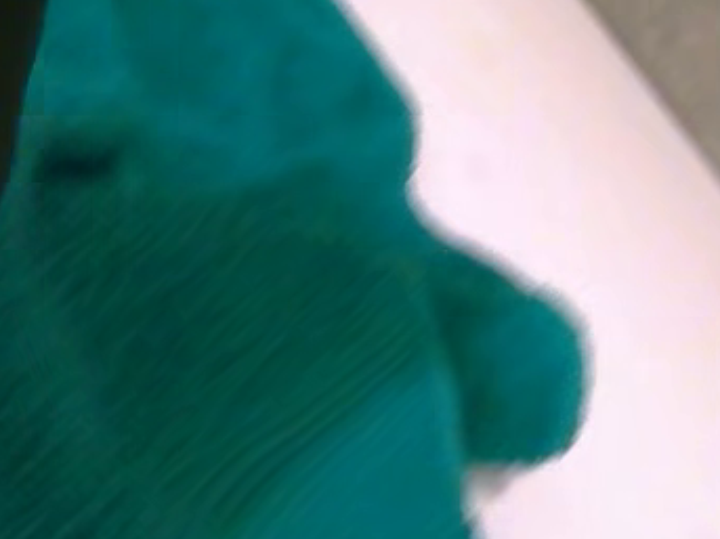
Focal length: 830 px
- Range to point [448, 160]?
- The range from the camera to point [448, 160] is 40.1 cm.
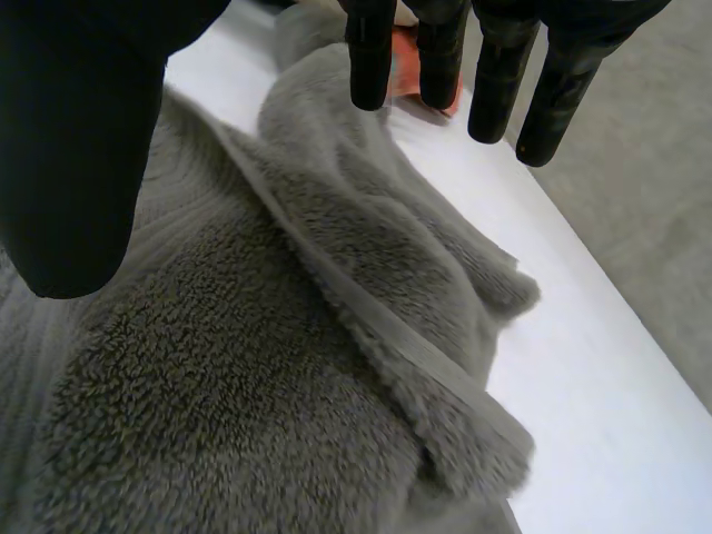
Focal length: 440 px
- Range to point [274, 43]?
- The range from the camera to point [274, 43] is 39.6 cm.
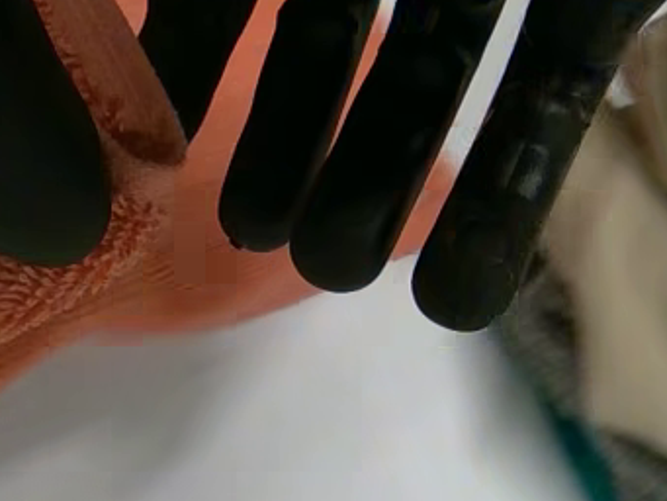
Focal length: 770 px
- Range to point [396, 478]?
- The range from the camera to point [396, 478] is 26.7 cm.
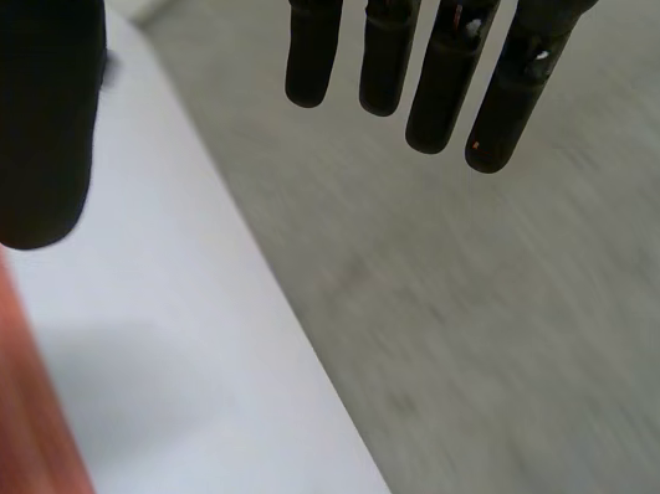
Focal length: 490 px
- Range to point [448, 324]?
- The range from the camera to point [448, 324] is 63.2 cm.
